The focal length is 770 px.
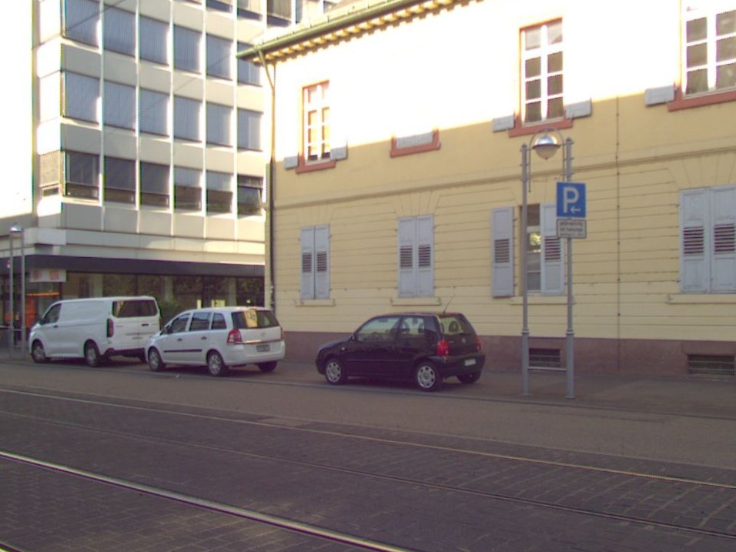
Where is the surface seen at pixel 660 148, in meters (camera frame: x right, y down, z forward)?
(5.87, -2.47, 15.68)

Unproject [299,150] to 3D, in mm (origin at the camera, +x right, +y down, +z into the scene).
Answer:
(-2013, -3519, 22275)

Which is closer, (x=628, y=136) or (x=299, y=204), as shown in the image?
(x=628, y=136)

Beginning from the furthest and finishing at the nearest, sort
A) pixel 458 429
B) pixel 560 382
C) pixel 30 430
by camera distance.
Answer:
pixel 560 382 → pixel 458 429 → pixel 30 430

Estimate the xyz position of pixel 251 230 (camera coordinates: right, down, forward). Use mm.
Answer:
(-5836, -2177, 38145)

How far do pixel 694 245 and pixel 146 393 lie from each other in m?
11.2

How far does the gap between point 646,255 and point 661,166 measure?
175cm

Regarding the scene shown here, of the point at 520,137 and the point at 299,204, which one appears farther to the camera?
the point at 299,204

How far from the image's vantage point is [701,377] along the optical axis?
49.9ft

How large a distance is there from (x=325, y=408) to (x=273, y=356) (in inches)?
230

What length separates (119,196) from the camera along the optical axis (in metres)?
33.5

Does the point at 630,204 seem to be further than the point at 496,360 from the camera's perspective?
No

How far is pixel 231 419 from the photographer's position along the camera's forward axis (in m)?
10.2

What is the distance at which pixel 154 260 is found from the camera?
34.6 meters

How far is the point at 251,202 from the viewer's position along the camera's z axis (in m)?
38.7

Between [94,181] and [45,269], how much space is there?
5.20 m

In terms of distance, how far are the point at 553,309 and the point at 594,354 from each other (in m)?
1.33

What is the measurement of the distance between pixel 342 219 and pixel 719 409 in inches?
461

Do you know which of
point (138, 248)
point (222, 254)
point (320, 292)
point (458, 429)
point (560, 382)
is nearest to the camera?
point (458, 429)

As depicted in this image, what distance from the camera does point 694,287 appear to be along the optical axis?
15.3 metres

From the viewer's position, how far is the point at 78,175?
32029 mm

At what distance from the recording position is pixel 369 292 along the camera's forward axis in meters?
20.5

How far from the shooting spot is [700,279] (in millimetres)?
15209
